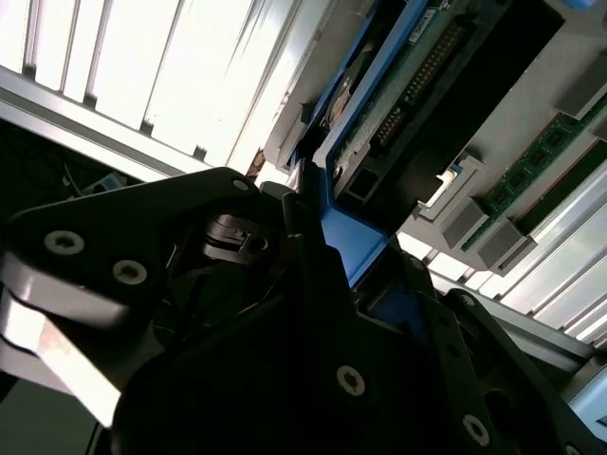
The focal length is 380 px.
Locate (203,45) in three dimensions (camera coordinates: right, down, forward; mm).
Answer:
(-62, -112, 232)

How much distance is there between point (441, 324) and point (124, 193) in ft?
0.271

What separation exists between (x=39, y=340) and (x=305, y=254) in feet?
0.185

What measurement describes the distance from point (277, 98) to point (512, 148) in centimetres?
16.3

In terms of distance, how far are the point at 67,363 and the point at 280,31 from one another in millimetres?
218

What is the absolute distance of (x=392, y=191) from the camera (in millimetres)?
118

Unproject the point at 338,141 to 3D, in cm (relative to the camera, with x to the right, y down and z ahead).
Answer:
(1.4, -3.3, 14.8)

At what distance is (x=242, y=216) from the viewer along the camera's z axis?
10.7 cm

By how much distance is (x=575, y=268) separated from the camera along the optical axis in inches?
12.24

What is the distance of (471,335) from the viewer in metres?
0.111

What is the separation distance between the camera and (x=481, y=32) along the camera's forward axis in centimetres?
9.5

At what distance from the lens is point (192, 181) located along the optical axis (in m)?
0.101

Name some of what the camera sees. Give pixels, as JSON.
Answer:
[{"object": "disk", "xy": [417, 85]}]

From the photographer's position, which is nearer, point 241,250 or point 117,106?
point 241,250

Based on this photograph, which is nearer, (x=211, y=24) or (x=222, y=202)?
(x=222, y=202)

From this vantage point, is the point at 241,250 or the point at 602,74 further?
the point at 602,74

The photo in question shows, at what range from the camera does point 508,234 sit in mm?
273

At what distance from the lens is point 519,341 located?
14.02 inches
